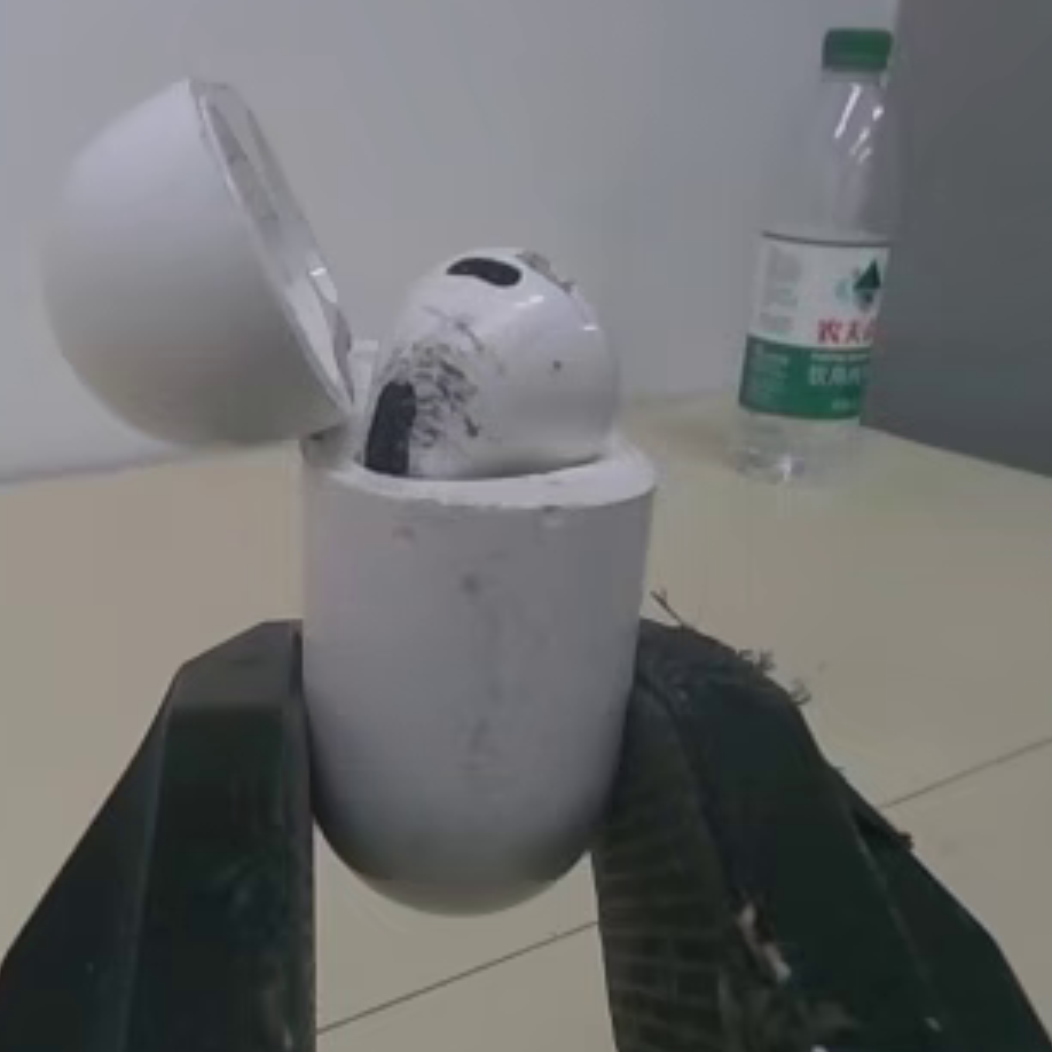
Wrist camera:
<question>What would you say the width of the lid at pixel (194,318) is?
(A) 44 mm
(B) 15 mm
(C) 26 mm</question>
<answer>B</answer>
